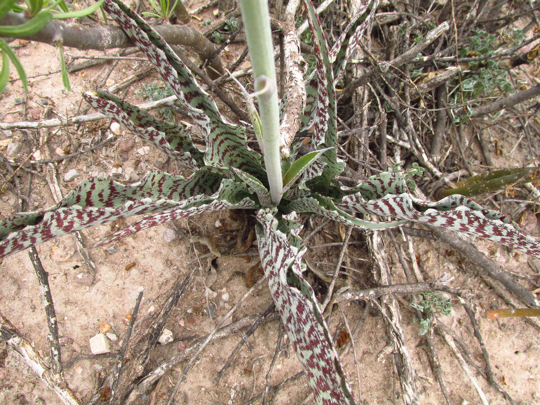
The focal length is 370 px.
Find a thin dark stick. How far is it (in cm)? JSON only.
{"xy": [47, 311], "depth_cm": 34.3}
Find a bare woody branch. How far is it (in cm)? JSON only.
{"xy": [394, 62], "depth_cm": 37.4}
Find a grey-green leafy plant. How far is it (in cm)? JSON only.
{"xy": [481, 71], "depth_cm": 44.1}
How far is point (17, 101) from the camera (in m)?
0.41
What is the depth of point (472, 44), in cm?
44.9
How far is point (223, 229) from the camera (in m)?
0.39
